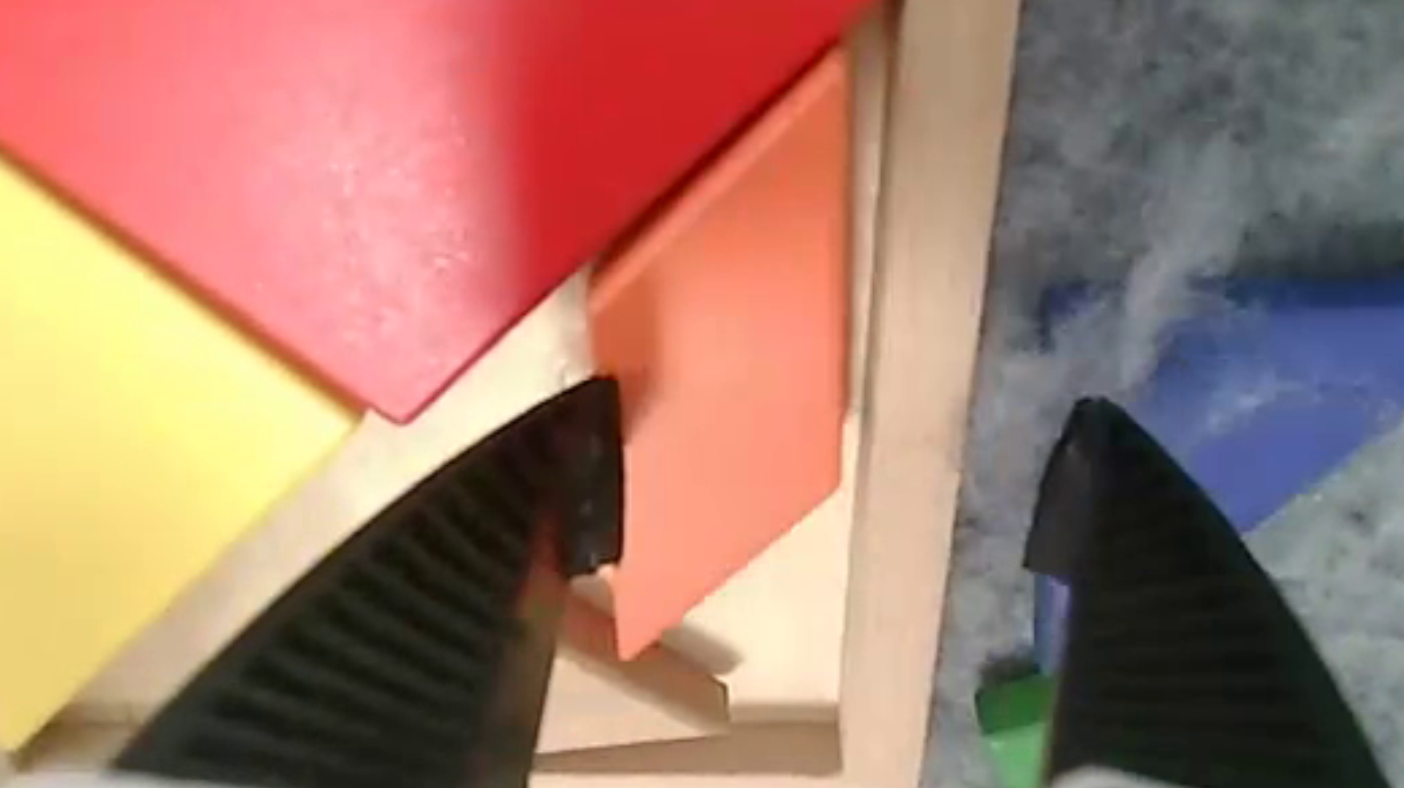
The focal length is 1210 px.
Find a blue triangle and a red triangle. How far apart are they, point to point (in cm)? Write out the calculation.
Blue triangle: at (1273, 384), depth ≈ 13.1 cm
Red triangle: at (371, 147), depth ≈ 11.5 cm
Difference across the image ≈ 9.5 cm
Depth difference = 13.1 − 11.5 = 1.6 cm
Total distance = √(difference across the image² + depth difference²) = √(9.5² + 1.6²) = 9.6 cm
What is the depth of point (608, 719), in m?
0.156
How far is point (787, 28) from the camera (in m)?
0.109
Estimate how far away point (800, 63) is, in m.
0.111
